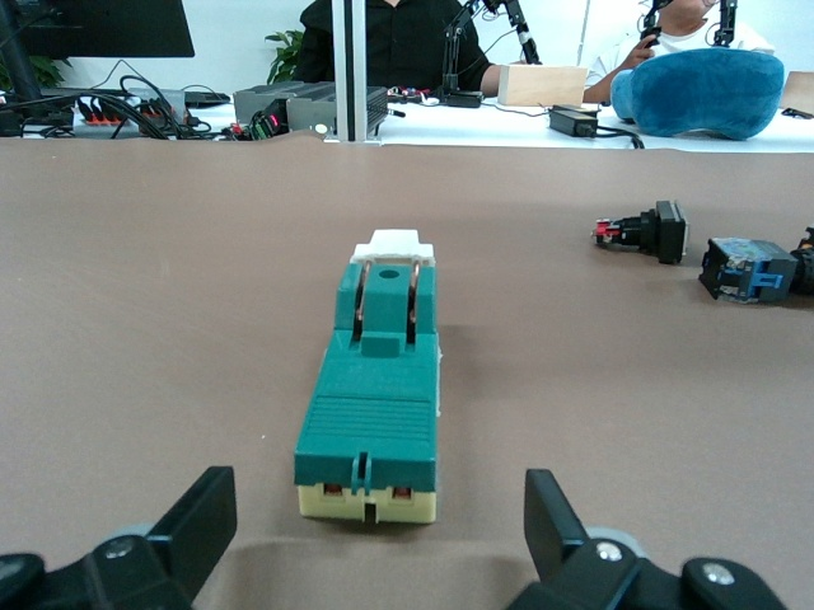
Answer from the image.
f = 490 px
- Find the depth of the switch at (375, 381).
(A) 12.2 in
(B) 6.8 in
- (B)
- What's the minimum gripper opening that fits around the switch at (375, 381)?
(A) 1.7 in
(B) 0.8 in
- (A)
